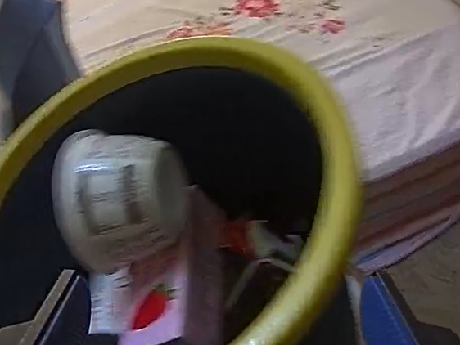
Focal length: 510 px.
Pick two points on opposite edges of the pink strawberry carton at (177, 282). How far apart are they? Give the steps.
Real span ≈ 6.3 cm
Opposite edges: (129, 274), (222, 290)
Span in pixels = √((222 - 129)² + (290 - 274)²) = 94 px
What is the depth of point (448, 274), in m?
0.804
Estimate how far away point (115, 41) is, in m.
1.340
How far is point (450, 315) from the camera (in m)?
0.757
